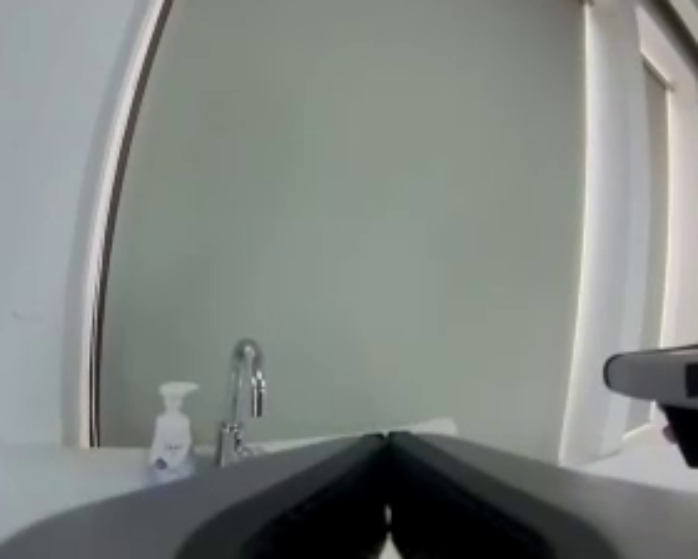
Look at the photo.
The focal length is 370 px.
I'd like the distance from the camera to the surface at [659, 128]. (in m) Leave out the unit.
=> 1.709
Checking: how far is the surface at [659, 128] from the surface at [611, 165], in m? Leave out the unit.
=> 0.998
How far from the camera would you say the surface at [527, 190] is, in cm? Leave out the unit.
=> 112.1
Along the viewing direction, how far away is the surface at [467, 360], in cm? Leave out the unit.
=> 103.3
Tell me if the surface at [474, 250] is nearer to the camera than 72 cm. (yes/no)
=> No.
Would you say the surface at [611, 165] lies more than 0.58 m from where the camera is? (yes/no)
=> Yes.
